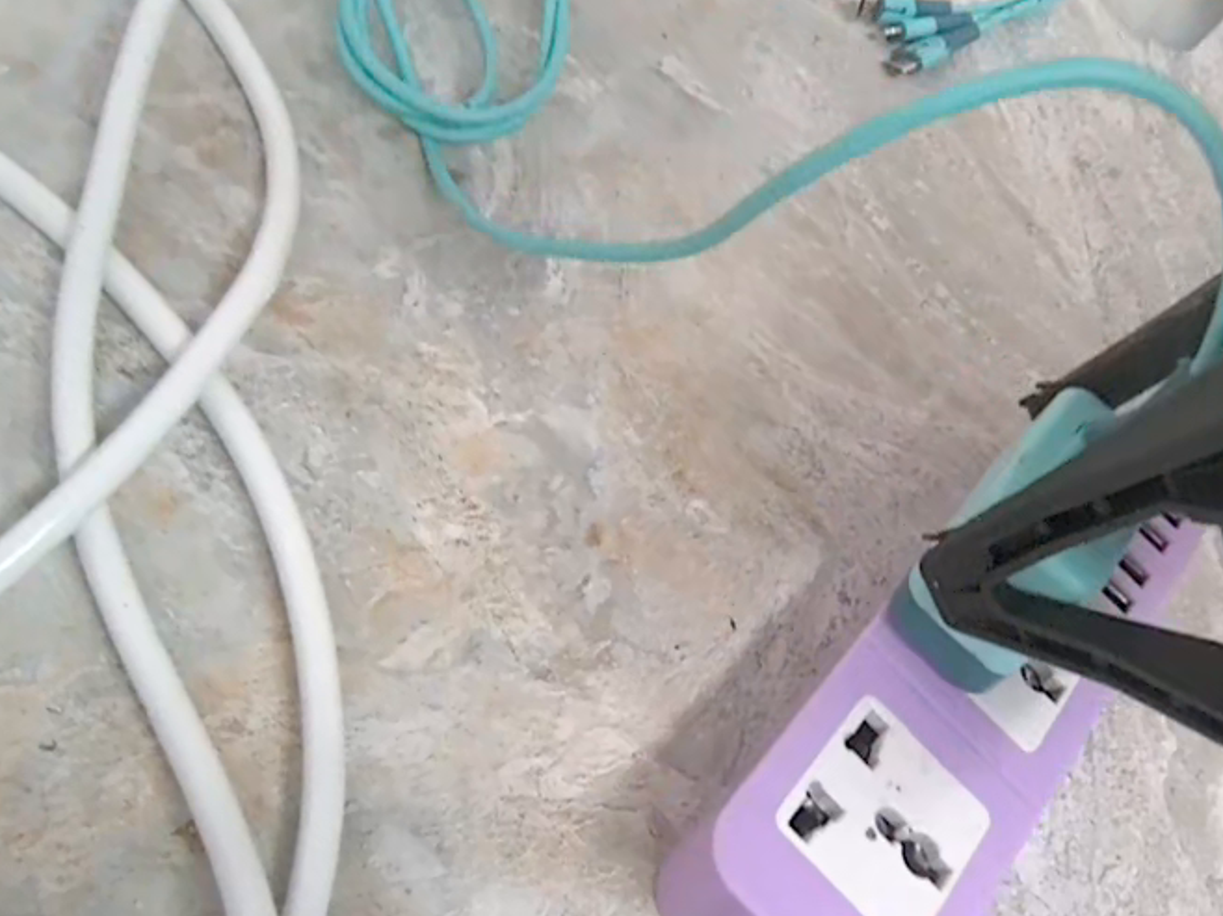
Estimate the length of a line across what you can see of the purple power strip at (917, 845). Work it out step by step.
Real size ≈ 4.9 cm
Edge pixels: (783, 732), (990, 907)
Apparent size = √((990 - 783)² + (907 - 732)²) = 271 px
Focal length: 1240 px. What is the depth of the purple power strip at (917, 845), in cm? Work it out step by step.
Depth = focal length × real size / apparent size = 1240 × 4.9 / 271 = 22.4 cm
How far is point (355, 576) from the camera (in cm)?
24.7
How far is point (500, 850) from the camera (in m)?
0.234
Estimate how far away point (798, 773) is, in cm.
23.1
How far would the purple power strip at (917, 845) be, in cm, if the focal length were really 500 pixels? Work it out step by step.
Depth = focal length × real size / apparent size = 500 × 4.9 / 271 = 9.0 cm
